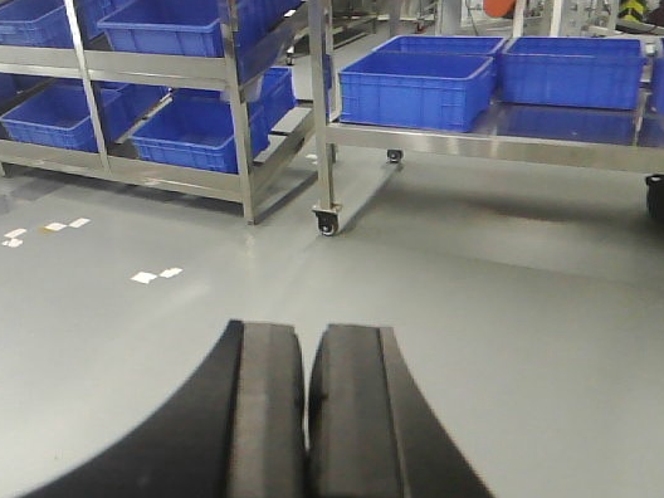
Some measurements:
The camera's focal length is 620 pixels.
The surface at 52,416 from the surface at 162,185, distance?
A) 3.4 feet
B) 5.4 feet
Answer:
A
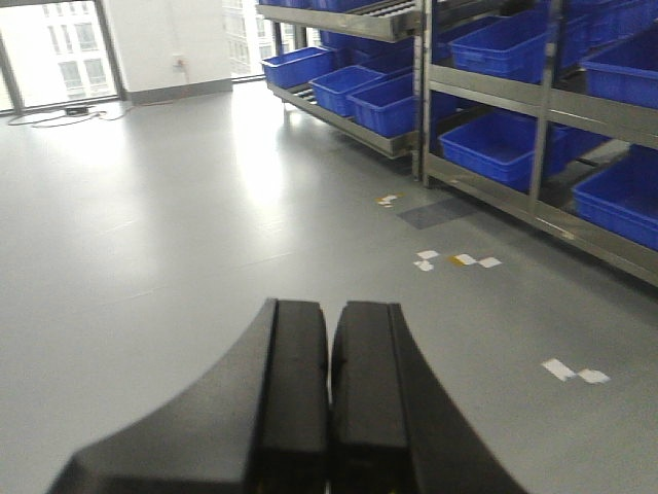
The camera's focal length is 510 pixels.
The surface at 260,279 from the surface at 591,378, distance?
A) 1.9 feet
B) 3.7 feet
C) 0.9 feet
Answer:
B
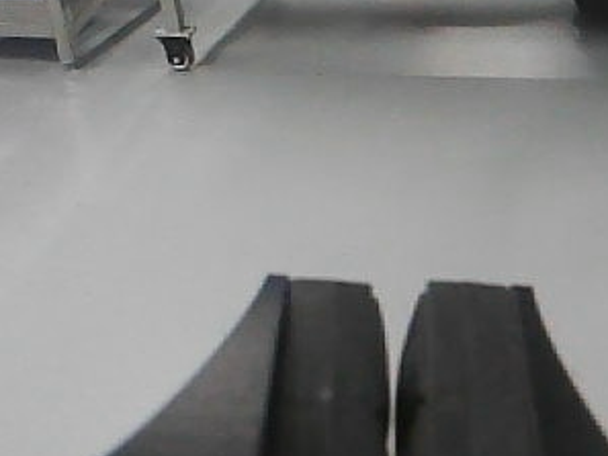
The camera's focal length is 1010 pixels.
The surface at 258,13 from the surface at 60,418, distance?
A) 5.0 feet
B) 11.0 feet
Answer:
A
